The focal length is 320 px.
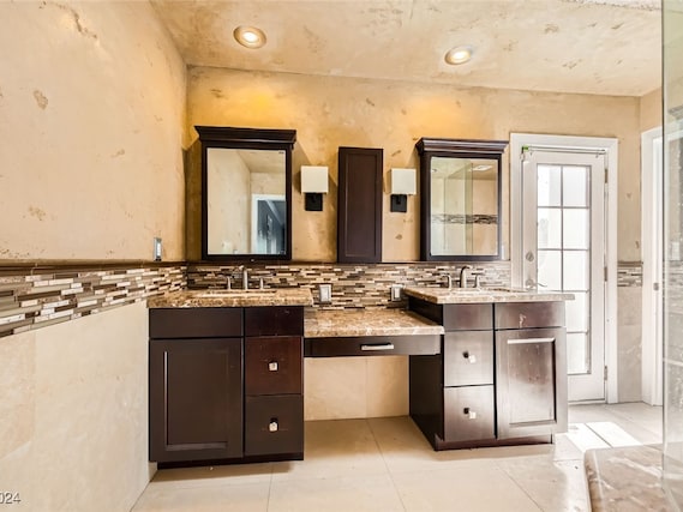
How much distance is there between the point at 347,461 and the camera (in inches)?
72.0

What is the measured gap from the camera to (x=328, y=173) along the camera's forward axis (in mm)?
2278

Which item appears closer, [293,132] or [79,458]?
[79,458]

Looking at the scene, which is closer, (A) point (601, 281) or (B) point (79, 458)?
(B) point (79, 458)

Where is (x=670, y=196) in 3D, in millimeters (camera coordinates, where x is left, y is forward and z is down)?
(-733, 722, -134)

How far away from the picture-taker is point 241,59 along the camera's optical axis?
2133 mm

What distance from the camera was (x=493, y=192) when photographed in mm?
2455

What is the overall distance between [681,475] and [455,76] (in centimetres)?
246

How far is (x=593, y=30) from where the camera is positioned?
1922mm

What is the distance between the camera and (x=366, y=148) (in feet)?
7.63

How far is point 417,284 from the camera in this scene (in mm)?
2392

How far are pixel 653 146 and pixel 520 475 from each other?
2715mm

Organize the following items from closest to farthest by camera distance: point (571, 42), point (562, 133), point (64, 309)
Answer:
point (64, 309), point (571, 42), point (562, 133)

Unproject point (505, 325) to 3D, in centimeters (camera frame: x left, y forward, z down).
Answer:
(-98, 192, 42)

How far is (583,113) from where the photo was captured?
103 inches

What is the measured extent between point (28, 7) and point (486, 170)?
254 centimetres

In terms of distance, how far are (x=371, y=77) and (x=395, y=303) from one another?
1.69 m

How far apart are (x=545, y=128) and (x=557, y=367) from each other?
1.84 meters

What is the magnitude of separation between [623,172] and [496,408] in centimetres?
223

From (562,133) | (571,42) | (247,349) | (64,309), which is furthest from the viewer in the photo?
(562,133)

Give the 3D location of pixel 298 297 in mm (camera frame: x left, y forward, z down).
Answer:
(238, 1728, 230)

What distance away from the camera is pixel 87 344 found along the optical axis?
1118 mm

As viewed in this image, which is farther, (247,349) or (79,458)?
(247,349)
